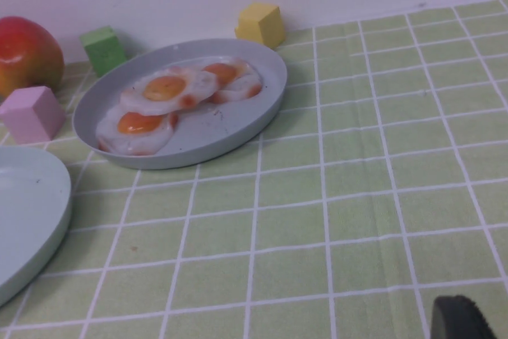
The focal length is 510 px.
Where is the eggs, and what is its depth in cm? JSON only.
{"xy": [164, 89], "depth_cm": 45.1}
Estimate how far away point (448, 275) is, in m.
0.288
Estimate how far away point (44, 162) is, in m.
0.406
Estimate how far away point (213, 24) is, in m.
0.545
